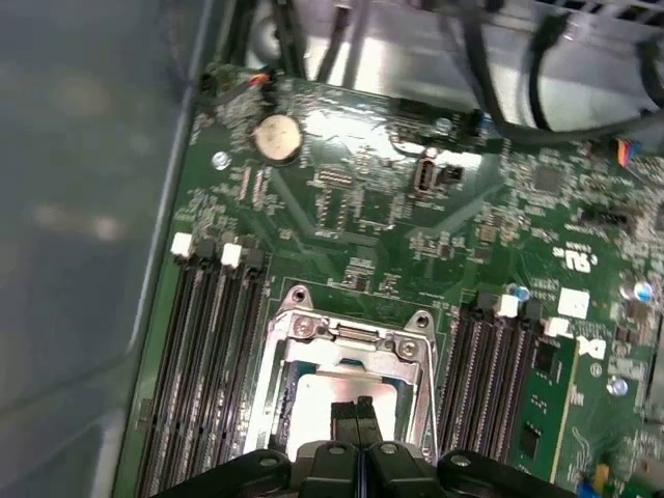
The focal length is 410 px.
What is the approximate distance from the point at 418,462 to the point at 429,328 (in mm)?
85

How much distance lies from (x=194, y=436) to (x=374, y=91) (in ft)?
0.589

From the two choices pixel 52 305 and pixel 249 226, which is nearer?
pixel 52 305

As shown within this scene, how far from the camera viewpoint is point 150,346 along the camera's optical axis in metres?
0.179

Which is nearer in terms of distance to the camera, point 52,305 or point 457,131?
point 52,305

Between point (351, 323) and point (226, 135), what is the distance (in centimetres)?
10.0

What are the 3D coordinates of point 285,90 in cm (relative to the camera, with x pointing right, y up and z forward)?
(-2.0, 7.4, 18.6)

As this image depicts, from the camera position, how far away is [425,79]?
201 millimetres

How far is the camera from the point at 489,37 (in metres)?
0.202

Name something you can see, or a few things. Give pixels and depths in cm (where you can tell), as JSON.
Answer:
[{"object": "chip", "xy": [327, 398]}, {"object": "silvery cover", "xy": [348, 348], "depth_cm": 17.6}]

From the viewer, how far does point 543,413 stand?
0.162m

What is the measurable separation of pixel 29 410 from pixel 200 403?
0.237 ft

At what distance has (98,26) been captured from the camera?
0.368 ft

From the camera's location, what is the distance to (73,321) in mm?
129

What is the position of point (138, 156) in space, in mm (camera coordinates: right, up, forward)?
(-70, 35, 149)

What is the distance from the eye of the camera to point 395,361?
176mm

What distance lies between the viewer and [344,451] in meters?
0.106

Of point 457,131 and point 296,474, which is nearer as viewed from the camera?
point 296,474
